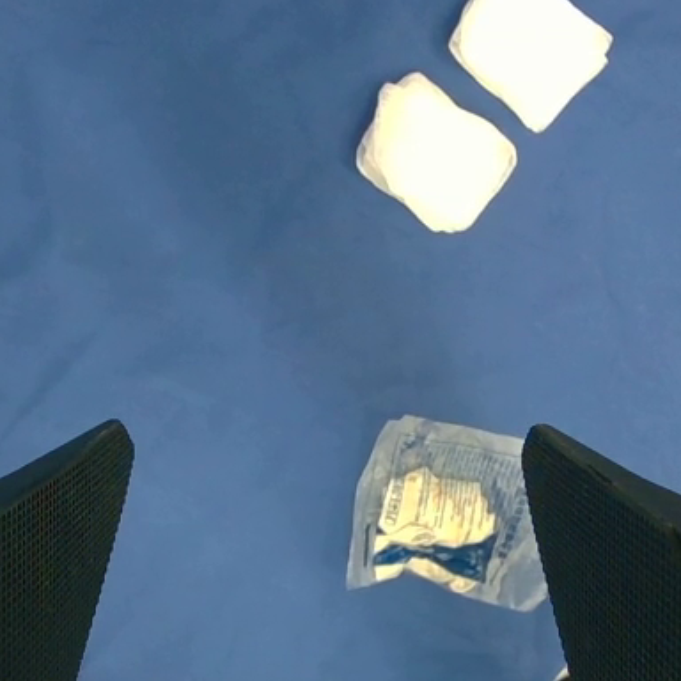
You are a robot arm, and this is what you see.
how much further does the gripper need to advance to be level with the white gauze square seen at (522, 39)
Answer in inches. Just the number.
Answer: 9.2
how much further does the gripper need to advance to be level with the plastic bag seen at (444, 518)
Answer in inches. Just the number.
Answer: 3.8
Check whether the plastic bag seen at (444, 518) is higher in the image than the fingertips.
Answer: no
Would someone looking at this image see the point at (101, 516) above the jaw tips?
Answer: no
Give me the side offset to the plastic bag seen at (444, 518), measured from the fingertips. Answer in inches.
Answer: 2.5 right
